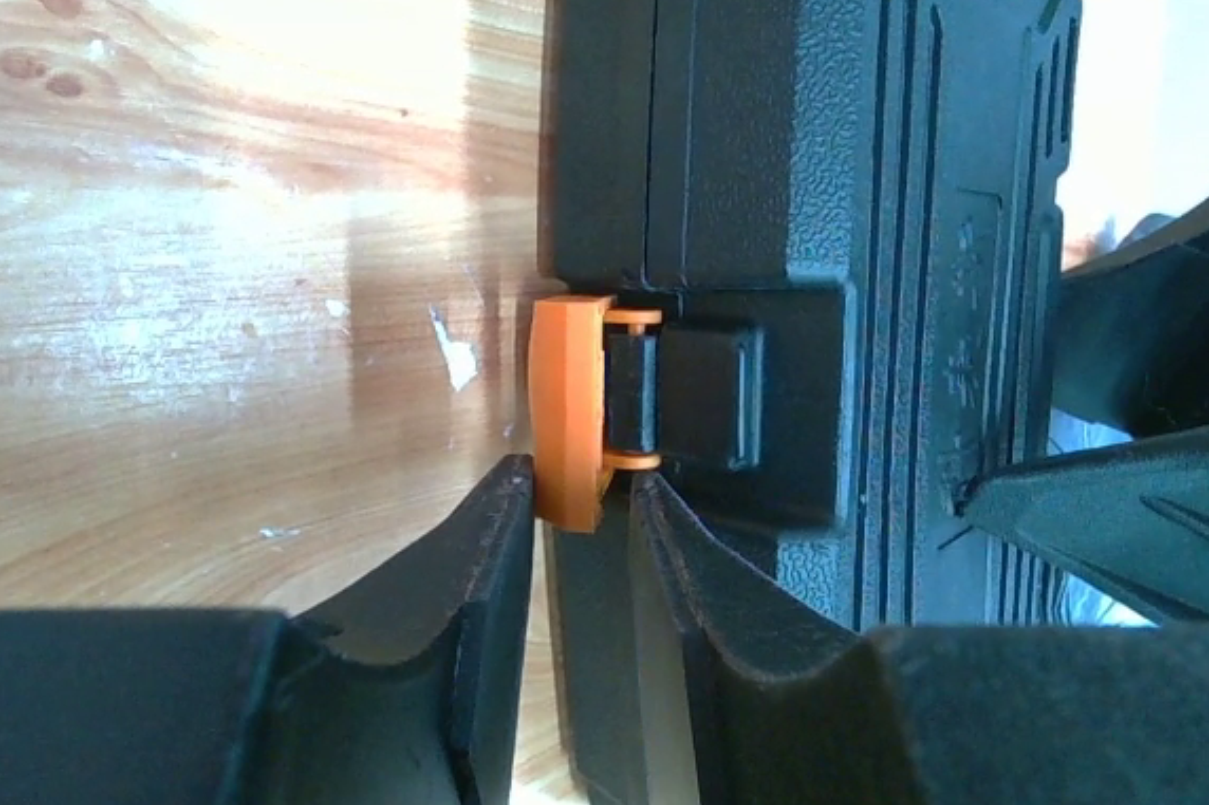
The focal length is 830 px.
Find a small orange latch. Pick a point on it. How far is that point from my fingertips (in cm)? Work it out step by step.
Where the fingertips would meet: at (579, 484), depth ~ 14.9 cm
Small orange latch: at (573, 463), depth ~ 14.5 cm
Ahead = object depth - fingertip depth = 14.5 - 14.9 = -0.4 cm
Right of the fingertips ~ -0.1 cm
Down from the fingertips ~ -0.4 cm
Total distance = sqrt(ahead**2 + right**2 + down**2) = sqrt((-0.4)**2 + (-0.1)**2 + (-0.4)**2) = 0.6 cm
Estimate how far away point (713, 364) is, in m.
0.15
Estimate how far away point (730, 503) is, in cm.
15.7
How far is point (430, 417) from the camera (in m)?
0.16
